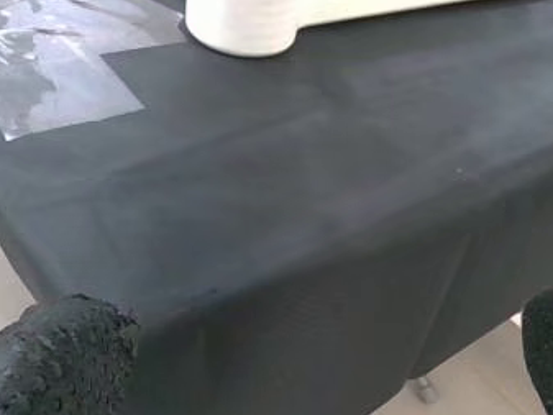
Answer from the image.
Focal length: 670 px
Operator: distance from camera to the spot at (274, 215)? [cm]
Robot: 20.5 centimeters
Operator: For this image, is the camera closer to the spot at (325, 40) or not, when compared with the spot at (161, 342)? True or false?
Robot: false
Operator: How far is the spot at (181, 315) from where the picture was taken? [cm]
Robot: 16.8 centimeters
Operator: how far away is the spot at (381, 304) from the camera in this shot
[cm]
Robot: 22.6 centimeters
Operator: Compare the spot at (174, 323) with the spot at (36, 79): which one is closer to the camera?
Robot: the spot at (174, 323)
